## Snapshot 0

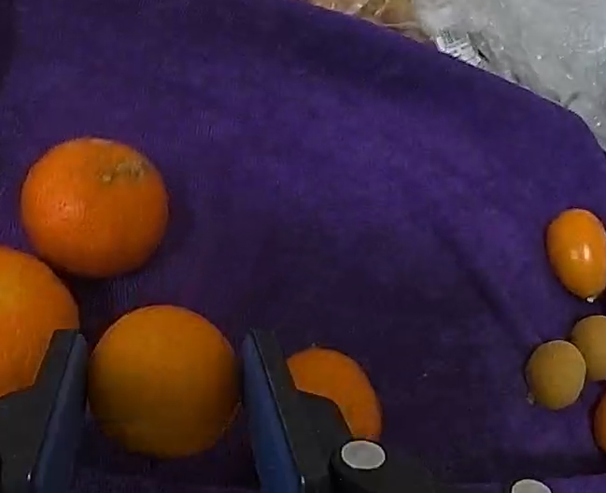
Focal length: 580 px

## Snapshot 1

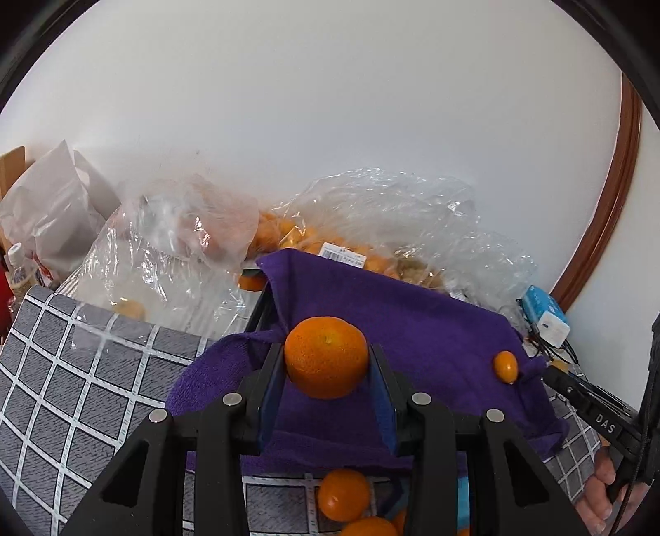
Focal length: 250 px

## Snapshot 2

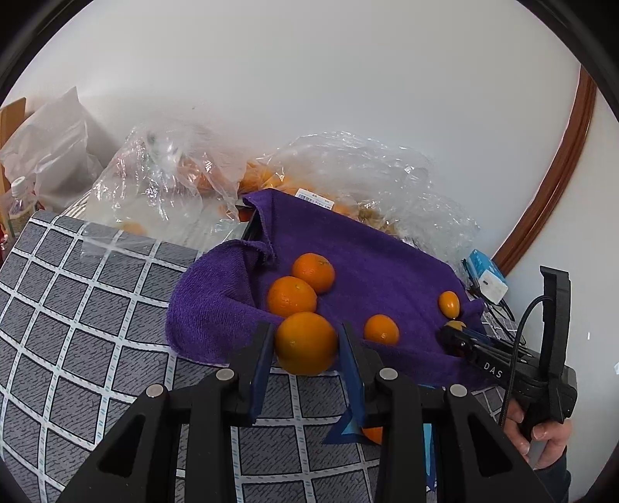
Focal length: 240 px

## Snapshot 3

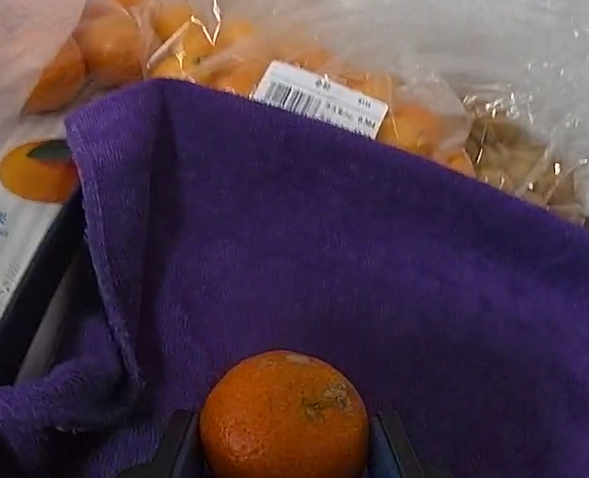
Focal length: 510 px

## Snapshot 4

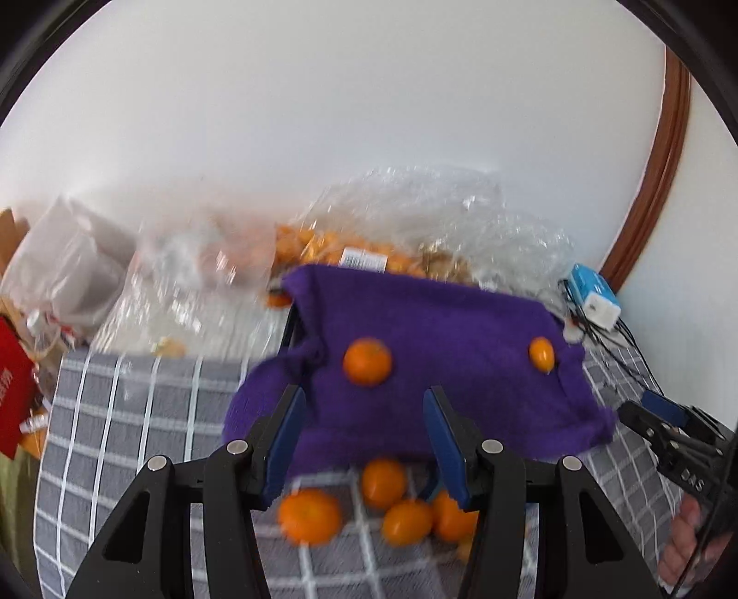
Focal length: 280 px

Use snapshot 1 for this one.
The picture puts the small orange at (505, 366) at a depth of 0.23 m.
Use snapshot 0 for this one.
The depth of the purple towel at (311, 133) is 0.24 m.
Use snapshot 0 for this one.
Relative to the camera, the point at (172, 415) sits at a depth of 0.11 m.
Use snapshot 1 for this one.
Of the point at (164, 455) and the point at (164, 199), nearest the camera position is the point at (164, 455).
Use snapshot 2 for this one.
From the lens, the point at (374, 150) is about 0.37 m away.
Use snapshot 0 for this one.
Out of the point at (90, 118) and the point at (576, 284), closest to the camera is the point at (90, 118).
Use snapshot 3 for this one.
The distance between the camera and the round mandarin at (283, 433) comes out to 0.10 m.
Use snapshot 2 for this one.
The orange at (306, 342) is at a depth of 0.10 m.
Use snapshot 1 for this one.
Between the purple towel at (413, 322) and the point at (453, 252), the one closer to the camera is the purple towel at (413, 322).
